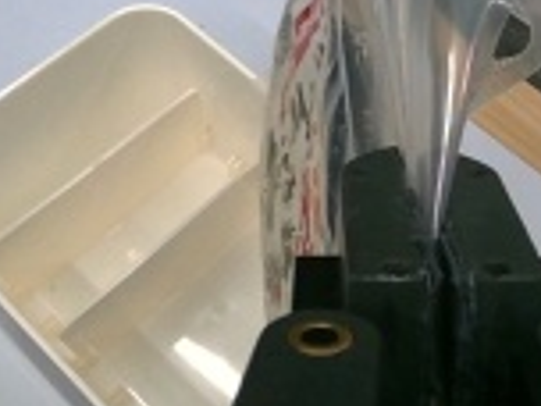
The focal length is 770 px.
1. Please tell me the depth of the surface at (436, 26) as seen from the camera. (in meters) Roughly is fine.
0.09 m.
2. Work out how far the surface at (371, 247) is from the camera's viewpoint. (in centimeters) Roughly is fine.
8 cm.
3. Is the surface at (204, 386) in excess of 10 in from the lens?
Yes.
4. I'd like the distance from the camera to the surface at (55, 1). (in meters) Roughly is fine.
0.49 m.
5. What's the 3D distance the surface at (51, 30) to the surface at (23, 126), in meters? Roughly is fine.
0.13 m.
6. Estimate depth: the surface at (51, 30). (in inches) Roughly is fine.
19 in.
